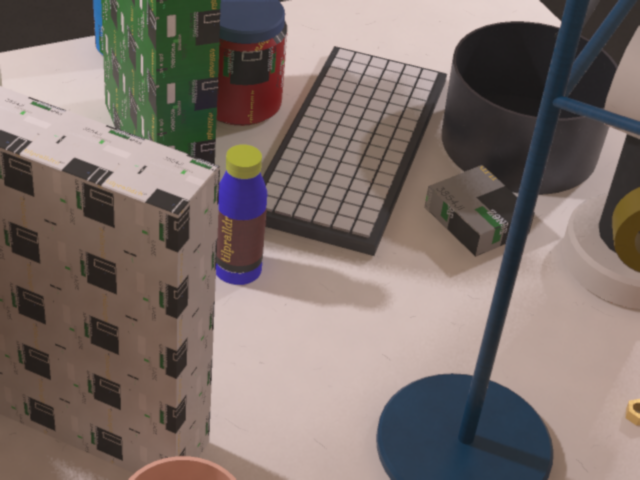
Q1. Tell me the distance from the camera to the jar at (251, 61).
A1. 124.8cm

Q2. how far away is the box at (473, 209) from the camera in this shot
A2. 119.7cm

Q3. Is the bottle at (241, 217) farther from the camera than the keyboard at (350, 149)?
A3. no

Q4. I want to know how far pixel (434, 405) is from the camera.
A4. 103.5cm

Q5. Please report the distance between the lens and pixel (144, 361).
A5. 88.3cm

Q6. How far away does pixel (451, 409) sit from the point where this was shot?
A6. 103.3cm

